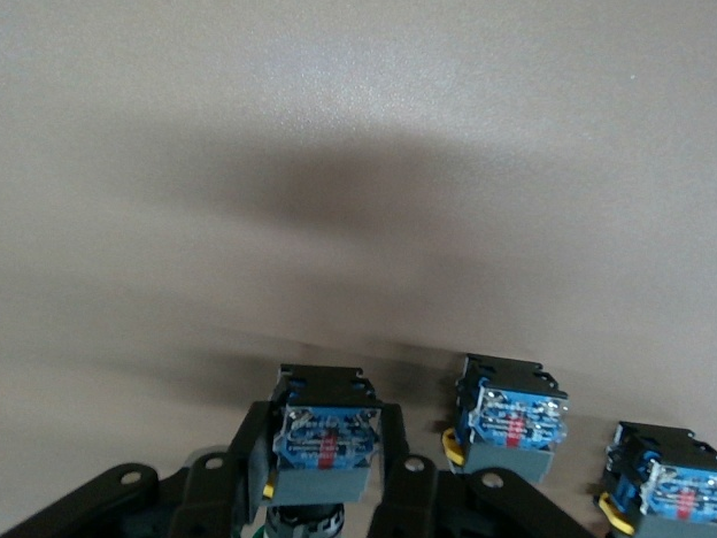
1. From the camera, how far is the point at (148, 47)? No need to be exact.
16 cm
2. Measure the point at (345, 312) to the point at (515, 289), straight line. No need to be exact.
7 cm
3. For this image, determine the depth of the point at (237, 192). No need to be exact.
17 cm
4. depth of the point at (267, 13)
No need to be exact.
16 cm
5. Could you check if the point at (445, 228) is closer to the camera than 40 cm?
yes
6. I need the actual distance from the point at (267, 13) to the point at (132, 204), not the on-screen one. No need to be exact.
9 cm
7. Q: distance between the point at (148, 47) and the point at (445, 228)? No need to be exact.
13 cm
